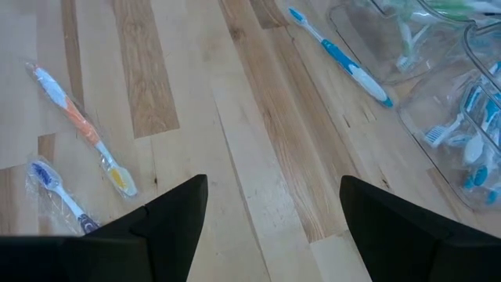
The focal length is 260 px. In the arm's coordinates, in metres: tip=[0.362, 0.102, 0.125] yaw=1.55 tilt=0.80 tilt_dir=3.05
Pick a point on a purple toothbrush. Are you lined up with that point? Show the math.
Purple toothbrush: pixel (59, 192)
Going straight down, the gripper lands at: (249, 225)
Error right in the image: about -0.171 m
Error up in the image: about 0.024 m
Image right, in the arm's axes = (cos(yaw), sin(yaw)) = (cos(1.55), sin(1.55)) = (0.021, 1.000)
Image up, in the arm's axes = (-sin(yaw), cos(yaw)) = (-1.000, 0.021)
Move = error right * image right + error up * image up = -0.171 * (0.021, 1.000) + 0.024 * (-1.000, 0.021) = (-0.028, -0.170) m
Goal = tip + move = (0.362, 0.102) + (-0.028, -0.170) = (0.334, -0.068) m
Distance to move = sqrt((-0.028)^2 + (-0.170)^2) = 0.172 m
Lined up (within 0.02 m)? 0.172 >= 0.02, so no
